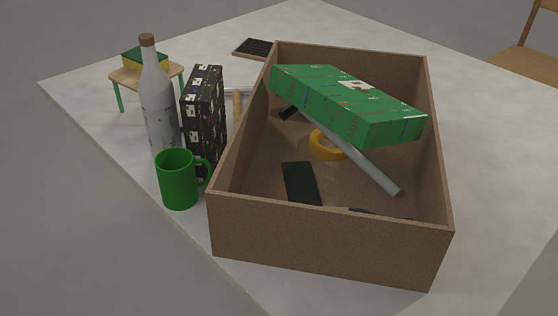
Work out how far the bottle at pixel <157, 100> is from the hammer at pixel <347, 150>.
43.5 centimeters

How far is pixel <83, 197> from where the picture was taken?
192.9 centimeters

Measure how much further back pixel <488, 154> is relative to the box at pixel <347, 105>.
25.3 centimeters

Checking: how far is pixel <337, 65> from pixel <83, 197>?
137.1 centimeters

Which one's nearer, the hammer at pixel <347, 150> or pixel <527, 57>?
the hammer at pixel <347, 150>

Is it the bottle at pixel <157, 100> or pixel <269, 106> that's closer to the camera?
the bottle at pixel <157, 100>

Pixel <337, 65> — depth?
115.4 centimeters

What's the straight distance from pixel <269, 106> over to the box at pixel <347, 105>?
38.4 centimeters

